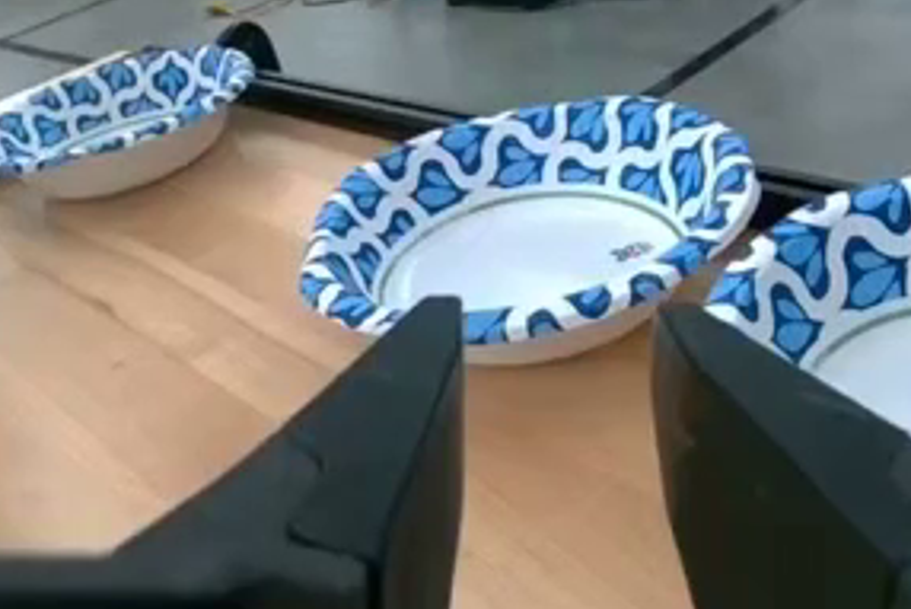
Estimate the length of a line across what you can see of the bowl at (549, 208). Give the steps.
Physical span ~ 17.9 cm
Edges: (299, 286), (757, 185)
Span in the image = sqrt((757 - 299)**2 + (286 - 185)**2) = 469 px
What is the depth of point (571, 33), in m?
3.439
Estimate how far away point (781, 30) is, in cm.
304.9
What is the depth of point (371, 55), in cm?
369.1
